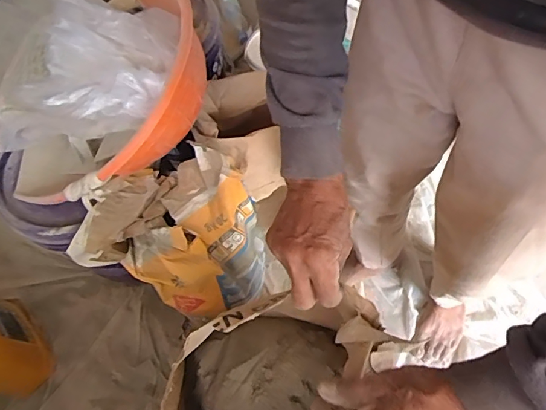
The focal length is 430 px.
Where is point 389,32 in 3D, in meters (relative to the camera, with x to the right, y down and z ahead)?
(0.115, -0.171, 0.427)

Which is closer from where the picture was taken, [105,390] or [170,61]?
[170,61]

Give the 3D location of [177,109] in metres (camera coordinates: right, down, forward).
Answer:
(-0.152, -0.153, 0.690)

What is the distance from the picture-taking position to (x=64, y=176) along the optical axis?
79.9cm

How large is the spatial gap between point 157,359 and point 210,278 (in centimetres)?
32.2

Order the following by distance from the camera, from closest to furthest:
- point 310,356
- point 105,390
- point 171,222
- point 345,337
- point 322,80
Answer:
point 322,80 < point 345,337 < point 310,356 < point 171,222 < point 105,390

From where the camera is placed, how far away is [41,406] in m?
0.946

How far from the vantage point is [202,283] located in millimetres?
794

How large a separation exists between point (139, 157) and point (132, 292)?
0.492m

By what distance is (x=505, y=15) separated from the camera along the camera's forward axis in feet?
0.978

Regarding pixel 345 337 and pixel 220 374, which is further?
pixel 220 374

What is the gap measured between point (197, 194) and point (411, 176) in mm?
375

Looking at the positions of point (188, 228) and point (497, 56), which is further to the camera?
point (188, 228)

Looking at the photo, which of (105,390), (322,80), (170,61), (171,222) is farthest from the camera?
(105,390)

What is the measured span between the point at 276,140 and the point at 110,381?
648 millimetres

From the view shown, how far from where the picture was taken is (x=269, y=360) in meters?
0.536

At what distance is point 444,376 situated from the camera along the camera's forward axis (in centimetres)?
32.7

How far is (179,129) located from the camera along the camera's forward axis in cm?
72.0

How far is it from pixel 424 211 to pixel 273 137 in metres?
0.511

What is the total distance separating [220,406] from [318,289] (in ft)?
0.715

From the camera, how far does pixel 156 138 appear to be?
0.675 meters

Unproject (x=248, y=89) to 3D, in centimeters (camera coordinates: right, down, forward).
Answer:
(-5.3, -25.1, 93.7)

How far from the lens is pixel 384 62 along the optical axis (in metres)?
0.447
